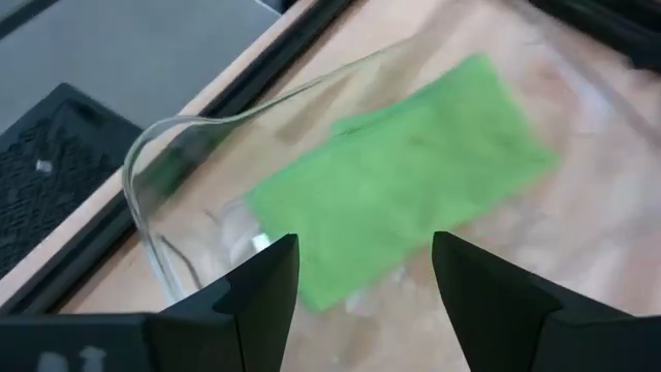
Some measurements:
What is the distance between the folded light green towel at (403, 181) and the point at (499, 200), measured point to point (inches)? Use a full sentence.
A straight line from the folded light green towel at (403, 181) to the point at (499, 200) would be 3.3 inches long.
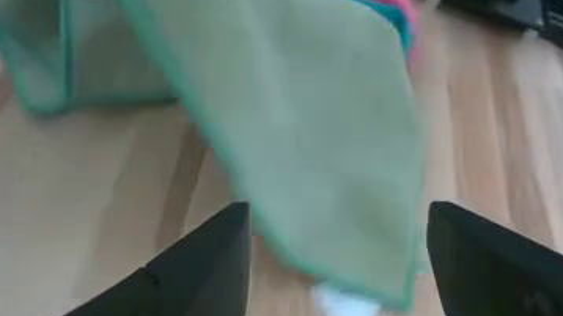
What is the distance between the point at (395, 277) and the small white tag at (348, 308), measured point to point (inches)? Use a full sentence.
A straight line from the point at (395, 277) to the small white tag at (348, 308) would be 1.5 inches long.
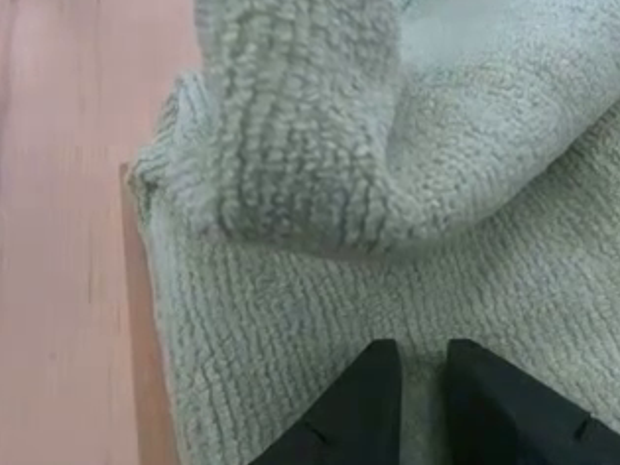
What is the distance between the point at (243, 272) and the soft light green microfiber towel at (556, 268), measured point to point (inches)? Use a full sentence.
A straight line from the point at (243, 272) to the soft light green microfiber towel at (556, 268) would be 2.3 inches long.
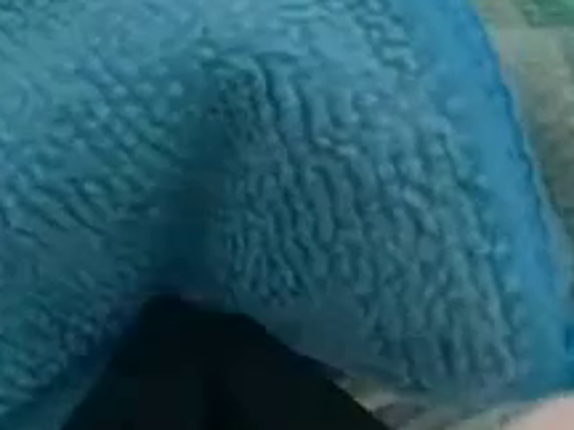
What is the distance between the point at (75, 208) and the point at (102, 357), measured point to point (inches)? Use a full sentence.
A straight line from the point at (75, 208) to the point at (102, 357) would be 0.8 inches long.
